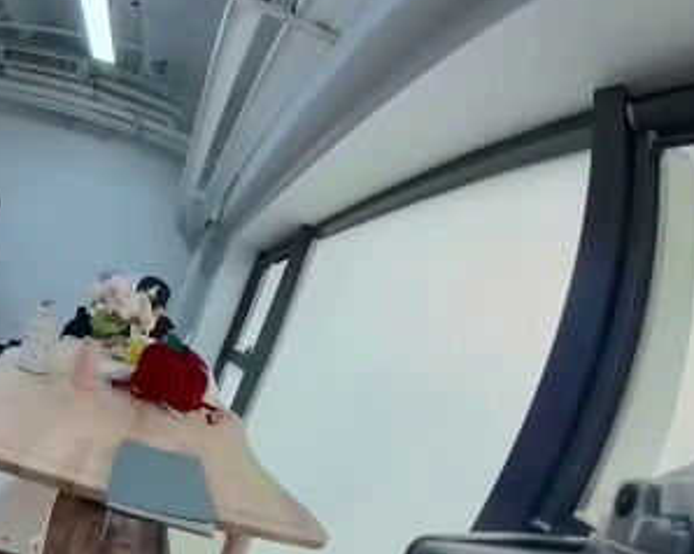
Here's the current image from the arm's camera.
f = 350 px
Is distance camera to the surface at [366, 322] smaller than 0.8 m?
no
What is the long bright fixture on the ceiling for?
Lighting the room.
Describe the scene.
A tilted indoor view shows a wooden table beside large, bright windows with dark frames. Various items are on the table, and a person in a dark cap is partly hidden behind them. White pipes and a lit ceiling light are overhead.
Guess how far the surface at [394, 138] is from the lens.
1.23 m
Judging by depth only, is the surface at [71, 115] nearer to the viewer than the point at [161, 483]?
no
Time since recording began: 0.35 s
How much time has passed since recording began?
0.35 s
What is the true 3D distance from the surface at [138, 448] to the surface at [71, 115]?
4.40 m
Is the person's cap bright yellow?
No, the cap is dark.
